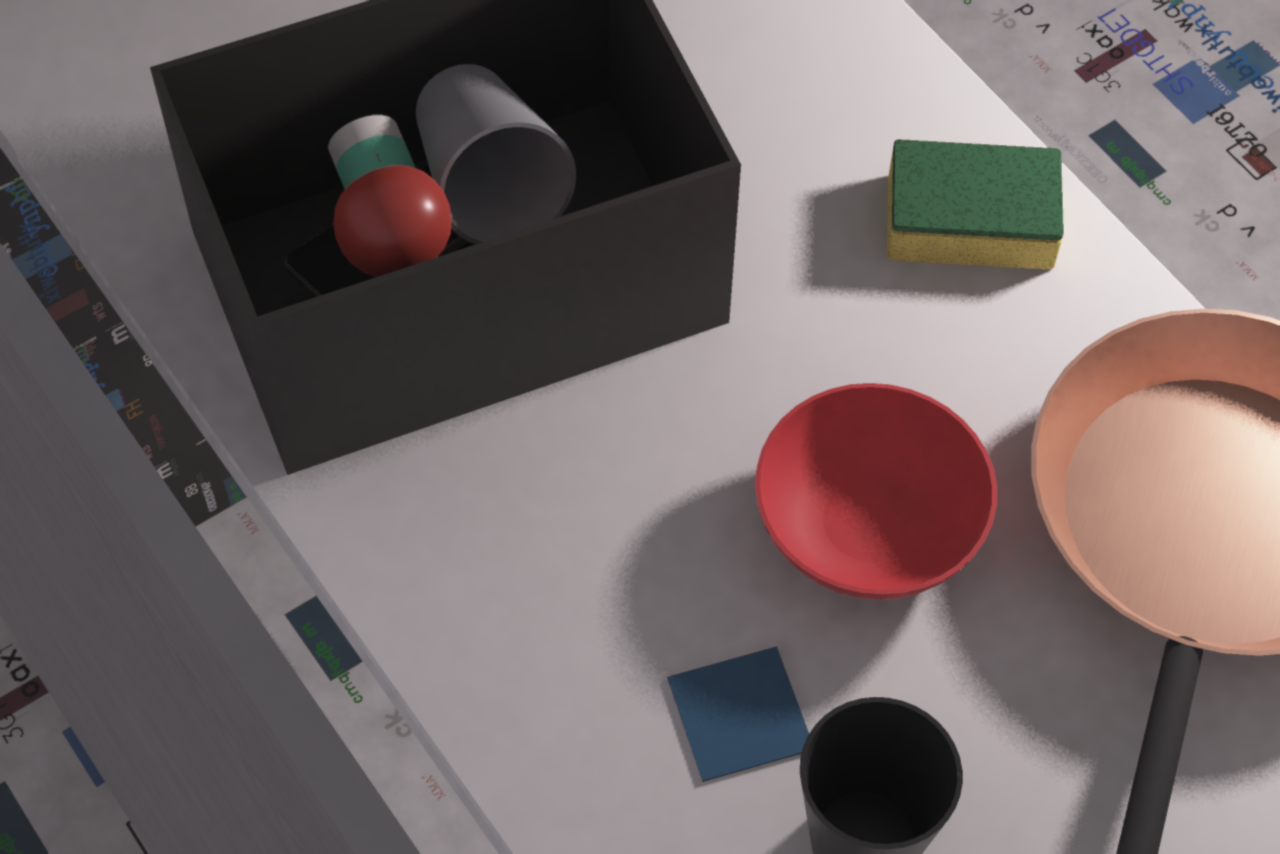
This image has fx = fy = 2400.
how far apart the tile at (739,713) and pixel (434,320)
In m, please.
0.29 m

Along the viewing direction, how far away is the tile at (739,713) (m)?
1.41 m

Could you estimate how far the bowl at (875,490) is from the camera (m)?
1.48 m

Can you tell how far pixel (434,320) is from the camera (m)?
1.41 m

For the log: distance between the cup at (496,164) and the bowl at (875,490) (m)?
0.32 m

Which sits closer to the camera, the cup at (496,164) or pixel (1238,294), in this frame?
the cup at (496,164)

